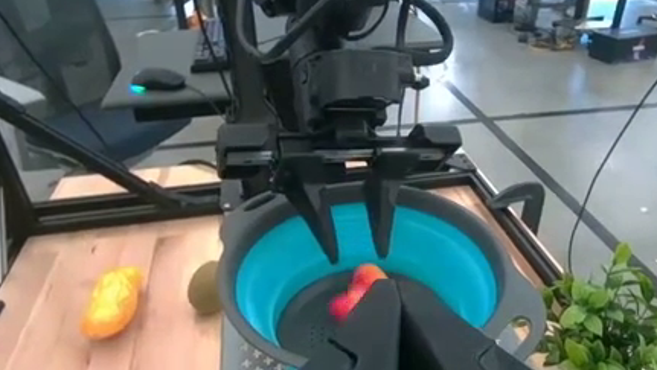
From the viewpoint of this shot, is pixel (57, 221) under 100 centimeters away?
yep
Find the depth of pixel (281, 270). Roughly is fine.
Maybe 39 centimeters.
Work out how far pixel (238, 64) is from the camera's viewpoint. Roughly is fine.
Around 71 centimeters.
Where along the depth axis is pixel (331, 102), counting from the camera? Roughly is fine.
About 34 centimeters from the camera.
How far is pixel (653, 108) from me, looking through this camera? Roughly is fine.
Depth: 323 centimeters.
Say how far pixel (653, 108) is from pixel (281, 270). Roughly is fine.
roughly 366 centimeters
